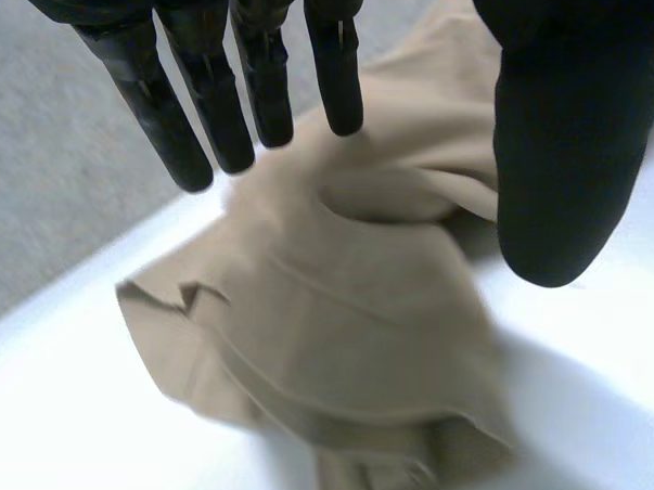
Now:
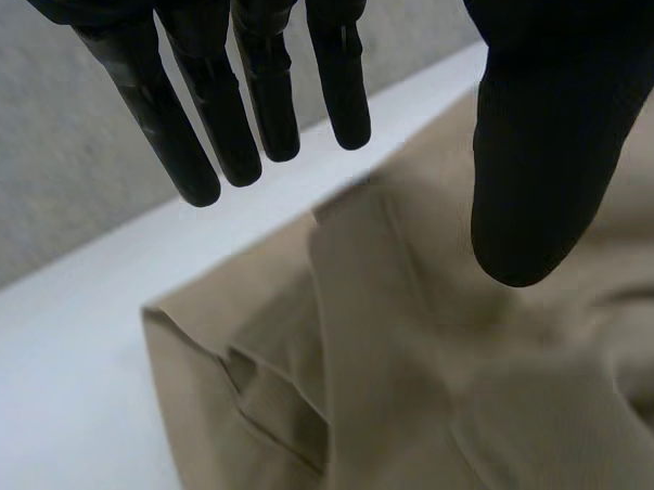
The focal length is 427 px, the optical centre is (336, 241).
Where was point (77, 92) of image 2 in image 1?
[69, 124]
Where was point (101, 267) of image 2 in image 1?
[107, 271]
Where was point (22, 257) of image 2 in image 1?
[38, 273]
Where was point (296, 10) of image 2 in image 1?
hidden
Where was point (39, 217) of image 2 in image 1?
[49, 236]
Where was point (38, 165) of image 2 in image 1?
[43, 191]
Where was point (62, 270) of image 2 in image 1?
[74, 279]
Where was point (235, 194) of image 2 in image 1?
[217, 195]
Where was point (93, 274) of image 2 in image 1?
[101, 278]
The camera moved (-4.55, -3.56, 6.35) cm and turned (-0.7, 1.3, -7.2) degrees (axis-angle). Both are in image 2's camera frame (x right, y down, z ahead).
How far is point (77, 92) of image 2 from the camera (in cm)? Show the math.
Match in image 1: (69, 124)
Lens distortion: small
Corrected for the turn = (69, 124) rotated by (0.7, -1.3, 7.2) degrees = (72, 83)
Disparity in y = 83 − 92 = -9 px, too small to triangulate
Estimated depth ≈ 49.4 cm
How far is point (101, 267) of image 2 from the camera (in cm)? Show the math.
Match in image 1: (107, 271)
Lens distortion: small
Corrected for the turn = (107, 271) rotated by (0.7, -1.3, 7.2) degrees = (93, 236)
Disparity in y = 236 − 267 = -31 px
Pixels from centre = 236 − 241 = -5 px
Depth = (focal length × move down − pixels from centre × move ahead) / disparity = (427 × (-3.56) − (-5) × 6.35) / (-31) = (-1520.12 − (-31.75)) / (-31) = -1488.37 / (-31) = 48.0 cm
